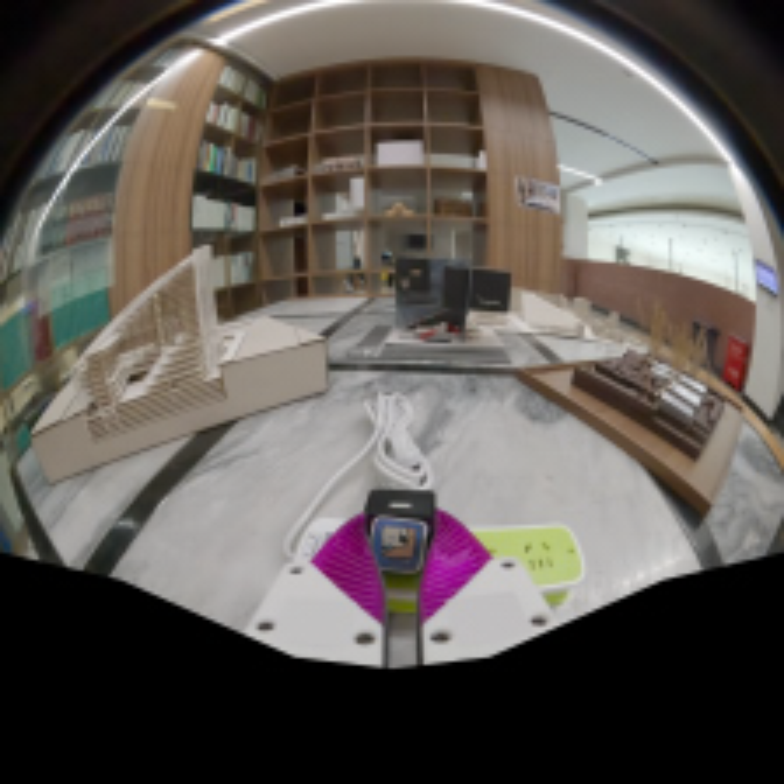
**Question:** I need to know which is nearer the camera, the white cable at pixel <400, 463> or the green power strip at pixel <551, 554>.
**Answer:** the green power strip

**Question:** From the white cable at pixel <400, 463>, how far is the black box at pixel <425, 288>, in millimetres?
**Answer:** 649 millimeters

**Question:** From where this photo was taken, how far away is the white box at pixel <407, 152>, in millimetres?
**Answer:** 2262 millimeters

